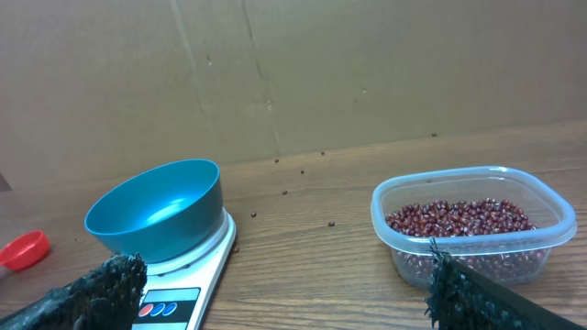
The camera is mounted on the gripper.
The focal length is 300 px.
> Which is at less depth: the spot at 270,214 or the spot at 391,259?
spot at 391,259
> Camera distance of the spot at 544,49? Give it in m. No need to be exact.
0.49
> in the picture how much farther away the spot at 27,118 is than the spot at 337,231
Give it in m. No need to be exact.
0.33
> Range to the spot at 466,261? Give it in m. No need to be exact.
0.25
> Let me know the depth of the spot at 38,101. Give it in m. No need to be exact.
0.70
